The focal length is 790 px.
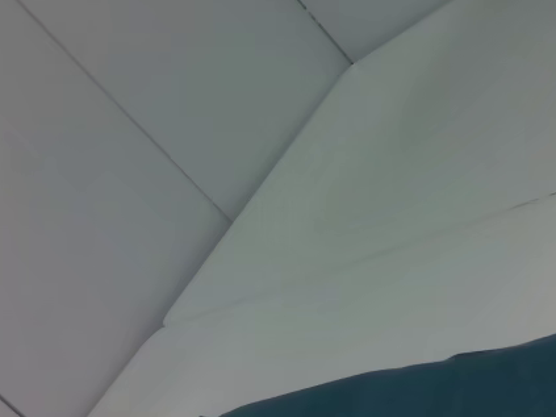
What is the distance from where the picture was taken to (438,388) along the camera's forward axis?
46.9cm

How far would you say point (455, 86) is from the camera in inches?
34.92

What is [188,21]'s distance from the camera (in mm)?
1213

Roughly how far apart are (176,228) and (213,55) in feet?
0.952

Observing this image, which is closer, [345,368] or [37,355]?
[345,368]

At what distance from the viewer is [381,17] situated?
1.274m

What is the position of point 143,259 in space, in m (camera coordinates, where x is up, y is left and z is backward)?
(-0.069, 0.180, -1.067)

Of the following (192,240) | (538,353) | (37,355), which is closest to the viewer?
(538,353)

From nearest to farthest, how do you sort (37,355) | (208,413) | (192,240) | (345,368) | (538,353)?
(538,353), (345,368), (208,413), (37,355), (192,240)

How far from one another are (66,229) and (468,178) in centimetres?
55.4

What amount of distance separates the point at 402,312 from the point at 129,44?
28.17 inches

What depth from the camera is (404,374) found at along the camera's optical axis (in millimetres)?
506

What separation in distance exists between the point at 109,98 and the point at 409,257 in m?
0.606

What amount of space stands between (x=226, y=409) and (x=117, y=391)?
0.325 metres

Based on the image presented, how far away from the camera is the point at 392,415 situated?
0.482 meters

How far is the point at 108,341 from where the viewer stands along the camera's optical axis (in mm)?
1009

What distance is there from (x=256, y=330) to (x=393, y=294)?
0.643 feet

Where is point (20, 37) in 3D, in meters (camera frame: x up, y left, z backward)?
(0.227, 0.342, -1.049)

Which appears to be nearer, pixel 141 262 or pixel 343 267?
pixel 343 267

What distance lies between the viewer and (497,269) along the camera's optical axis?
1.729 feet

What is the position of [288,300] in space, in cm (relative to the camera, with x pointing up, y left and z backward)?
(-8.8, -1.0, -76.2)

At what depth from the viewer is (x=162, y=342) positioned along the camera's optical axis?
963mm

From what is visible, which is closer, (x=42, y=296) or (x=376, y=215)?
(x=376, y=215)
